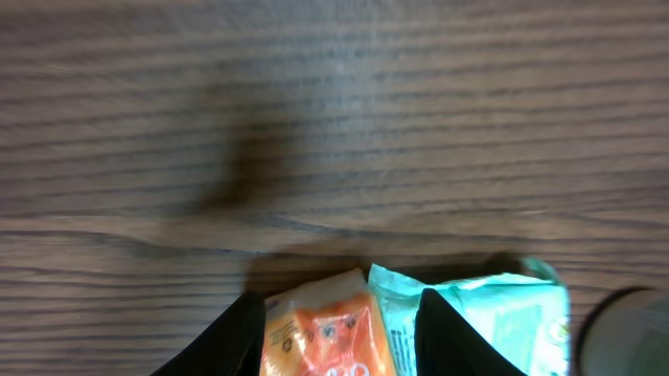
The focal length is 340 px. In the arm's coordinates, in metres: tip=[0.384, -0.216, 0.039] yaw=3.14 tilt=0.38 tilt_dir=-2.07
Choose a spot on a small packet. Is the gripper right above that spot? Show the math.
Small packet: pixel (326, 341)
Where the gripper would land: (312, 257)
Offset right in the picture ≈ 0.001 m
Offset up in the picture ≈ -0.020 m
Picture right, in the arm's axes = (cos(yaw), sin(yaw)) = (cos(3.14), sin(3.14)) = (-1.000, 0.002)
Picture up, in the arm's axes = (-sin(yaw), cos(yaw)) = (-0.002, -1.000)
Move = offset right · picture right + offset up · picture up = 0.001 · (-1.000, 0.002) + (-0.020) · (-0.002, -1.000) = (-0.001, 0.020) m
Goal = tip + move = (0.384, -0.216) + (-0.001, 0.020) = (0.383, -0.196) m
Distance to move = √((-0.001)² + 0.020²) = 0.02002 m
Lined up (within 0.02 m)? 0.02002 ≥ 0.02, so no
